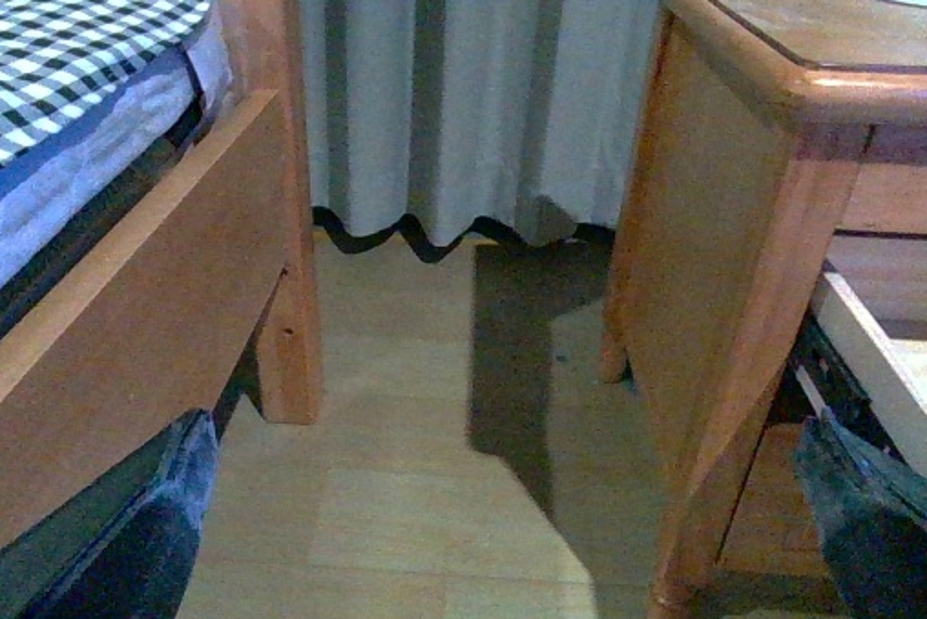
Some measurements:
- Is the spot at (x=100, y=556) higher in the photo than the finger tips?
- No
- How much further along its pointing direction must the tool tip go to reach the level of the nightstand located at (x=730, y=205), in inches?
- 14.3 in
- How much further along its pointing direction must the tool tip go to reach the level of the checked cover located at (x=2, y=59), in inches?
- 10.7 in
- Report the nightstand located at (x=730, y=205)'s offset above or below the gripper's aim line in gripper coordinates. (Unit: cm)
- Down by 12.2 cm
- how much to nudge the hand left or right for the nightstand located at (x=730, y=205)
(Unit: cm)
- Right by 18.4 cm
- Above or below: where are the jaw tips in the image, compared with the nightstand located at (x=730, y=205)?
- Below
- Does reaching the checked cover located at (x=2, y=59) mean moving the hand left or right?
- Left
